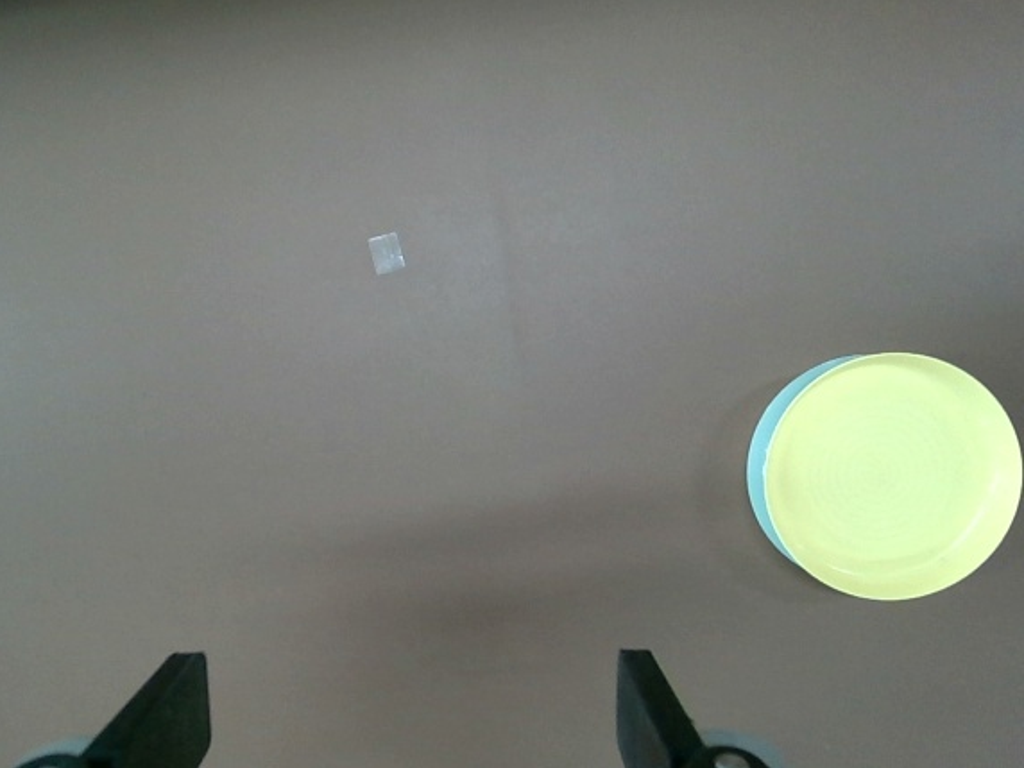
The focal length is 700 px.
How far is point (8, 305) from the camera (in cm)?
57.4
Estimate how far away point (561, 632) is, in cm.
56.5
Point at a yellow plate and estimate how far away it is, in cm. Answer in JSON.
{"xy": [894, 455], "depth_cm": 52.9}
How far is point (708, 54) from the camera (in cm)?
52.0
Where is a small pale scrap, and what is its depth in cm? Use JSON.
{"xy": [385, 246], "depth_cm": 54.9}
